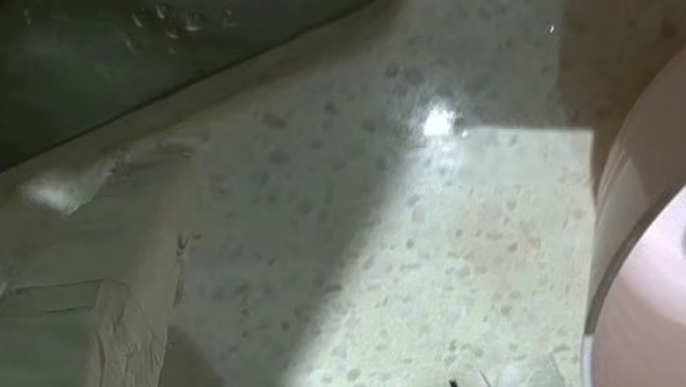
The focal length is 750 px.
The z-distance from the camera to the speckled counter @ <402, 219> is 17.0 cm.
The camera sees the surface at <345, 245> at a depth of 17.6 cm.
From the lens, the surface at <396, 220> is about 17.1 cm away.
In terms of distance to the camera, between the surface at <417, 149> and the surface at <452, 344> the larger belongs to the surface at <452, 344>.
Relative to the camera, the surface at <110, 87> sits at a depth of 40.1 cm.
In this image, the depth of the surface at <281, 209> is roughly 17.1 cm.
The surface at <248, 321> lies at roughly 19.4 cm from the camera.
